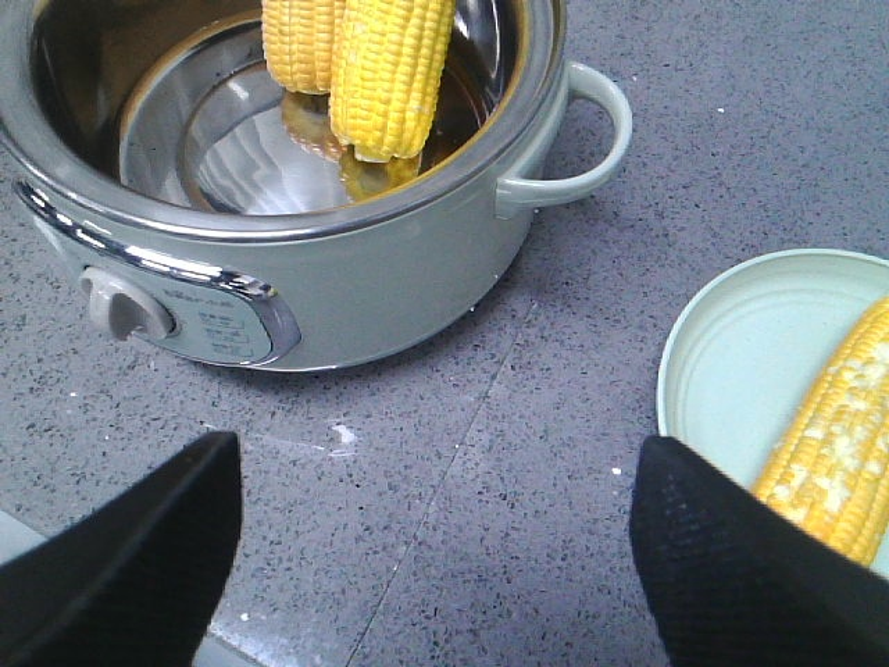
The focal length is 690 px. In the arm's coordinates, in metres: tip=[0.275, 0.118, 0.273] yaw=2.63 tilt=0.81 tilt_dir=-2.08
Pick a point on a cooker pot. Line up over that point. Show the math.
Cooker pot: at (389, 278)
Where the gripper would land: (435, 578)
Offset right in the picture ≈ -0.022 m
Offset up in the picture ≈ 0.102 m
Picture right, in the arm's axes = (cos(yaw), sin(yaw)) = (cos(2.63), sin(2.63)) = (-0.872, 0.490)
Picture up, in the arm's axes = (-sin(yaw), cos(yaw)) = (-0.490, -0.872)
Move = offset right × picture right + offset up × picture up = -0.022 × (-0.872, 0.490) + 0.102 × (-0.490, -0.872) = (-0.031, -0.100) m
Goal = tip + move = (0.275, 0.118) + (-0.031, -0.100) = (0.244, 0.018) m
Length of the move = √((-0.031)² + (-0.100)²) = 0.105 m
Lined up before the move (within 0.02 m)? 0.105 ≥ 0.02, so no
